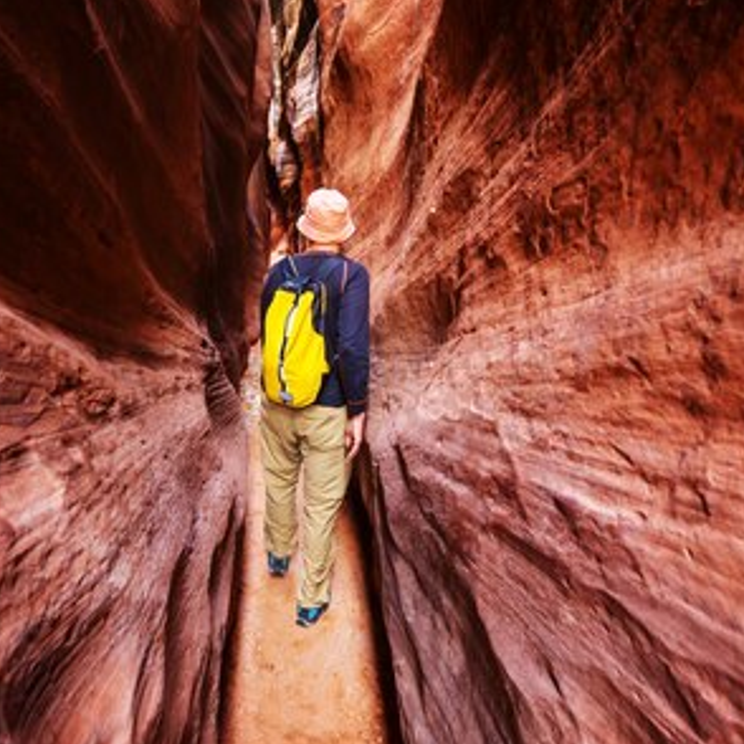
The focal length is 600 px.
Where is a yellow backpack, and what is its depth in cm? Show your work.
Location: (297, 340)
Opposite edges: (289, 406), (292, 256)
Size in pixels = sqrt((292 - 289)^2 + (406 - 256)^2) = 150 px
True size ≈ 59.7 cm
Distance = focal length * true size / size in pixels = 600 * 59.7 / 150 = 238.8 cm
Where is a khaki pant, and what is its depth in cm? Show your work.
Location: (320, 484)
Opposite edges: (299, 411), (310, 606)
Size in pixels = sqrt((310 - 299)^2 + (606 - 411)^2) = 195 px
True size ≈ 85.5 cm
Distance = focal length * true size / size in pixels = 600 * 85.5 / 195 = 263.1 cm
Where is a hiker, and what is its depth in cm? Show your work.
Location: (312, 393)
Opposite edges: (302, 621), (322, 191)
Size in pixels = sqrt((322 - 302)^2 + (621 - 191)^2) = 430 px
True size ≈ 176.6 cm
Distance = focal length * true size / size in pixels = 600 * 176.6 / 430 = 246.4 cm
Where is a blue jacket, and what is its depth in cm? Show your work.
Location: (340, 322)
Opposite edges: (317, 254), (363, 411)
Size in pixels = sqrt((363 - 317)^2 + (411 - 254)^2) = 164 px
True size ≈ 65.2 cm
Distance = focal length * true size / size in pixels = 600 * 65.2 / 164 = 238.5 cm
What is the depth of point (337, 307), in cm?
239.8
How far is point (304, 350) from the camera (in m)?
2.396
